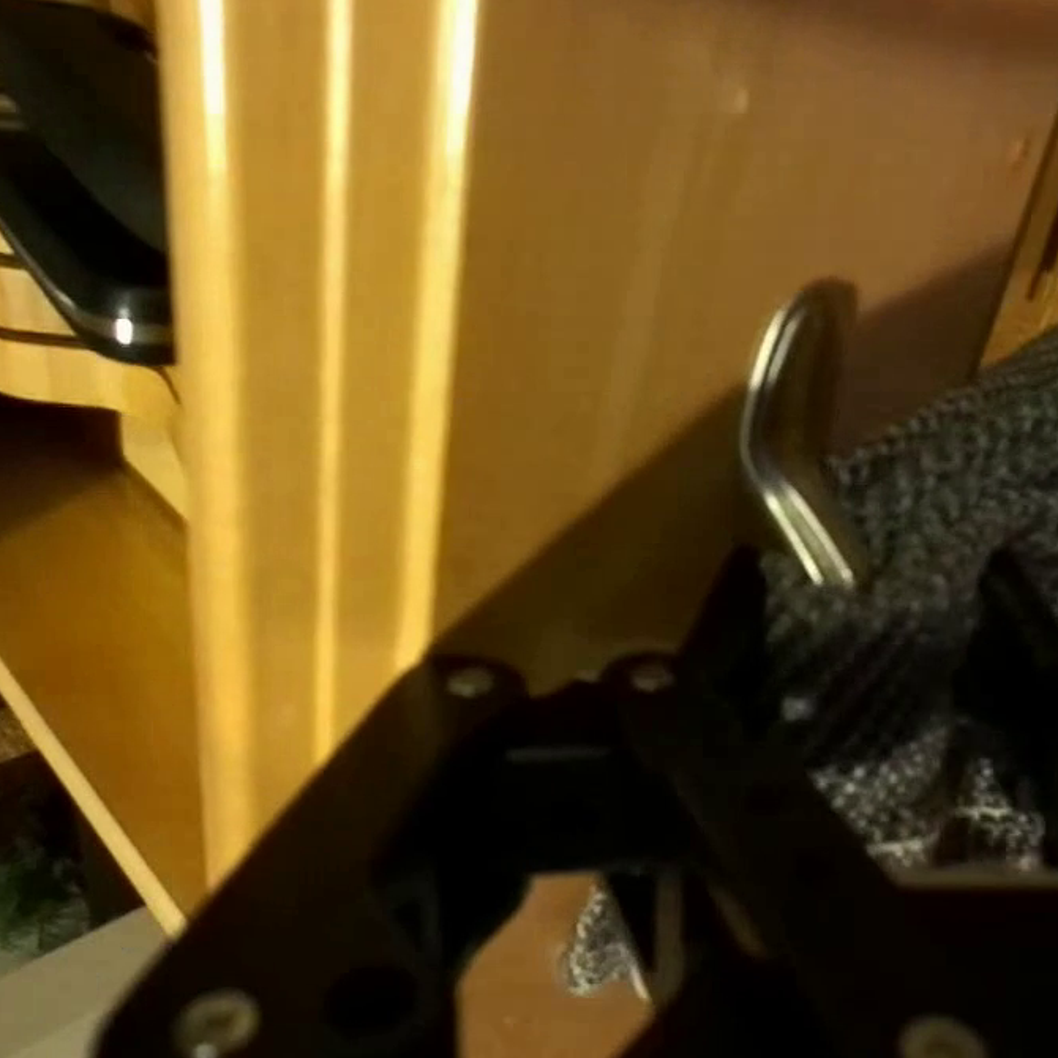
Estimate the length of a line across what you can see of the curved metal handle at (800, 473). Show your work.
Physical size: about 3.9 cm
Edges: (793, 295), (805, 571)
Size in pixels = sqrt((805 - 793)^2 + (571 - 295)^2) = 276 px
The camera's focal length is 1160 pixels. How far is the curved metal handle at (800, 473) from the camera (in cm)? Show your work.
Depth = focal length * physical size / size in pixels = 1160 * 3.9 / 276 = 16.4 cm
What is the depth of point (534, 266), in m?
0.130
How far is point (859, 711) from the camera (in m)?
0.154
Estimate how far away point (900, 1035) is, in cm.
7.0
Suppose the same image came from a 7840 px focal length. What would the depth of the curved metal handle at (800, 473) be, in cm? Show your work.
Depth = focal length * physical size / size in pixels = 7840 * 3.9 / 276 = 110.8 cm
